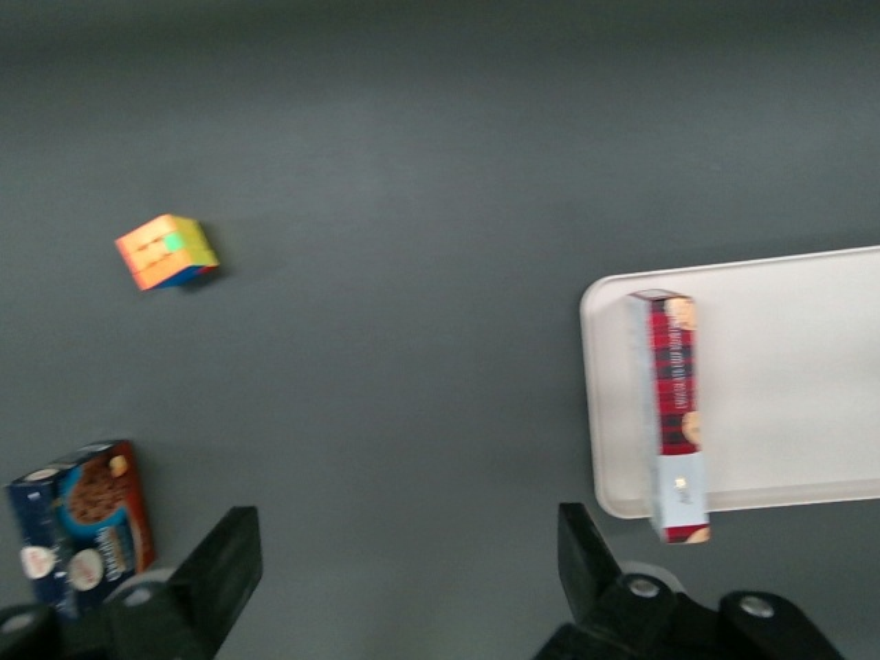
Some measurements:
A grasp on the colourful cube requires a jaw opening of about 8 cm.
